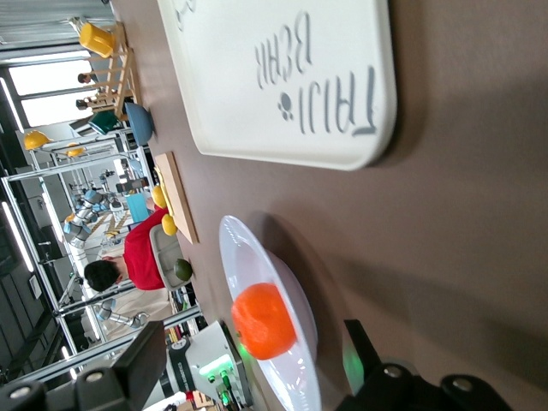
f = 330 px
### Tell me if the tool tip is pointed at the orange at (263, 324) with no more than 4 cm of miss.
no

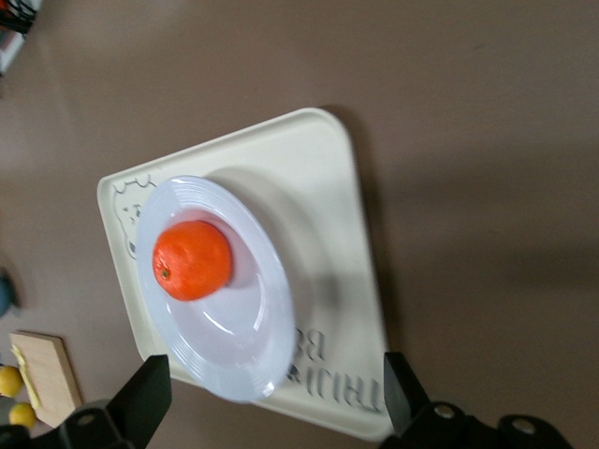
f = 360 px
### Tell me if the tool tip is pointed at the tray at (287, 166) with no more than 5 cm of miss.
no

